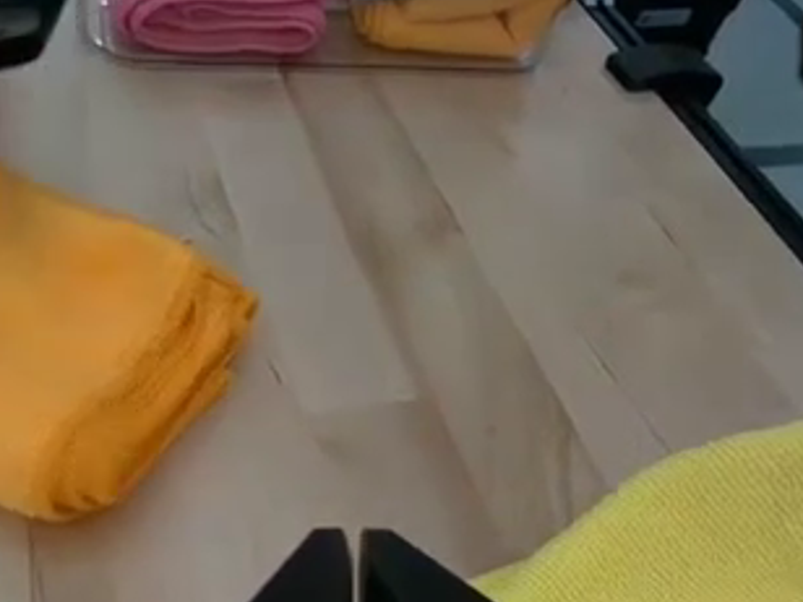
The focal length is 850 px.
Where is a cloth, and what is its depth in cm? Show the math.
Position in the image: (473, 22)
Endpoints: (368, 41), (561, 8)
Apparent span = sqrt((561 - 368)^2 + (41 - 8)^2) = 196 px
Real span ≈ 9.2 cm
Depth = focal length * real span / apparent span = 850 * 9.2 / 196 = 39.9 cm
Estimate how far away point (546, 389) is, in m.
0.307
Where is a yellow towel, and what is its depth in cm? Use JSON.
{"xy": [37, 392], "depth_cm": 24.6}
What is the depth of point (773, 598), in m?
0.228
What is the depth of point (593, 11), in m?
0.481
